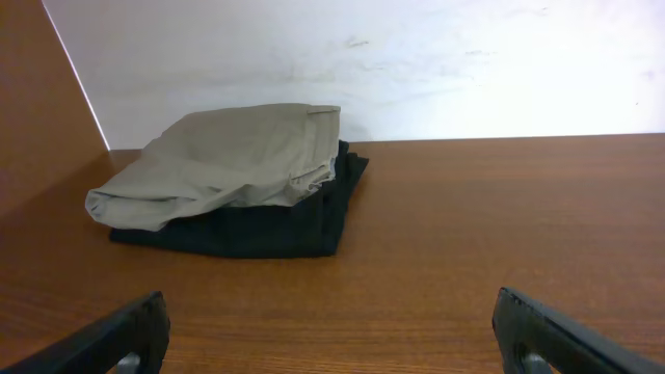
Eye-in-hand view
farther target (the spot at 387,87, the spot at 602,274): The spot at 387,87
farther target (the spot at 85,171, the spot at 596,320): The spot at 85,171
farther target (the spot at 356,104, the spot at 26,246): The spot at 356,104
